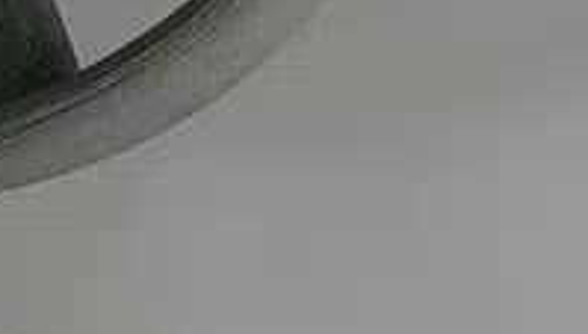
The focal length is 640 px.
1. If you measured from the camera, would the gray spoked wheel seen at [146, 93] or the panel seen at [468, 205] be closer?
The gray spoked wheel, it seems.
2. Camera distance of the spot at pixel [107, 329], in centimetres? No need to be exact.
About 43 centimeters from the camera.
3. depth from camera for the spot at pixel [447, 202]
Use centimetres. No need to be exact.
Around 40 centimeters.
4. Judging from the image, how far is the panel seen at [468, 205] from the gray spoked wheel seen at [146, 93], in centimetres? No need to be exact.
Roughly 31 centimeters in a straight line.
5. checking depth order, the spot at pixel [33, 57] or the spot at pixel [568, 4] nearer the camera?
The spot at pixel [33, 57] is closer.
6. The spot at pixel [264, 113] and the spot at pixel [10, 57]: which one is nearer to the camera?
That would be the spot at pixel [10, 57].
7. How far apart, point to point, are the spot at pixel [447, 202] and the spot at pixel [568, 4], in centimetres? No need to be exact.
Around 13 centimeters, point to point.
